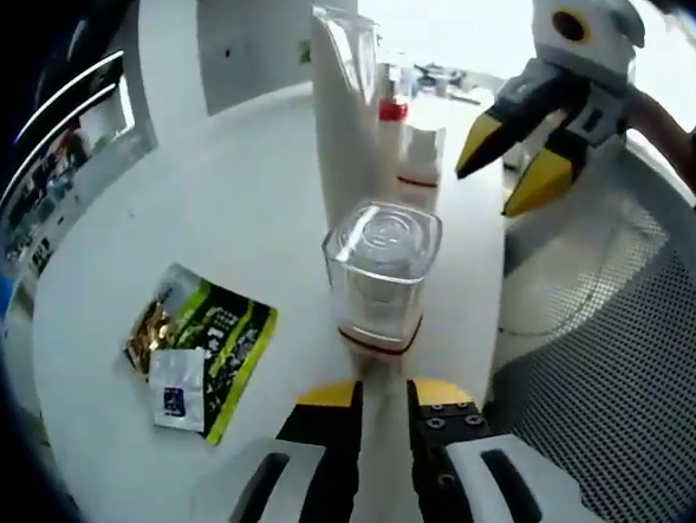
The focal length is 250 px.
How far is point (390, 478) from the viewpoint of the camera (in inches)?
4.07

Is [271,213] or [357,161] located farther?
[271,213]

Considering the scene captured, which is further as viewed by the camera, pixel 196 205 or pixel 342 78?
pixel 196 205

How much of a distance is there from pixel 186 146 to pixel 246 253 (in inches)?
24.72

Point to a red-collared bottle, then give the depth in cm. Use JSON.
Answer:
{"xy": [392, 107], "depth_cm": 13.5}

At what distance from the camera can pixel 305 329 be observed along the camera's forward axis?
177 millimetres

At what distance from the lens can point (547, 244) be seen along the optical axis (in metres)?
0.185

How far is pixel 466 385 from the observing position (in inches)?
5.40

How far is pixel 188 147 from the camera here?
0.563 meters

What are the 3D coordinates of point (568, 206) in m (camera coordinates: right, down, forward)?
(0.201, -0.055, 0.161)

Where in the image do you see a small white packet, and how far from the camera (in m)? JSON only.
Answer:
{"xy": [177, 386], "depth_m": 0.142}

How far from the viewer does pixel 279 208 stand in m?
0.280

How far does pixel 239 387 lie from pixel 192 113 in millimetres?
2861

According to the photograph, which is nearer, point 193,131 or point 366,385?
point 366,385

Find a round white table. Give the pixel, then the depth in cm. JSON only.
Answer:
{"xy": [210, 220], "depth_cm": 28.3}

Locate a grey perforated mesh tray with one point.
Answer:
(635,373)

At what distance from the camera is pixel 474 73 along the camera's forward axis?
140.5 cm

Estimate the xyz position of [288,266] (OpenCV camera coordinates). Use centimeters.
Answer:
(-5.2, 0.4, 21.8)

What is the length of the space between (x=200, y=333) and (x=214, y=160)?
400 millimetres

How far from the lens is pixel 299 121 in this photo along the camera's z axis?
54.0 centimetres

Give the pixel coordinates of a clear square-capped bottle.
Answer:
(381, 277)

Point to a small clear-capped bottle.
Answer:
[420,159]

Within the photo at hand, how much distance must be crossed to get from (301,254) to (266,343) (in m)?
0.088
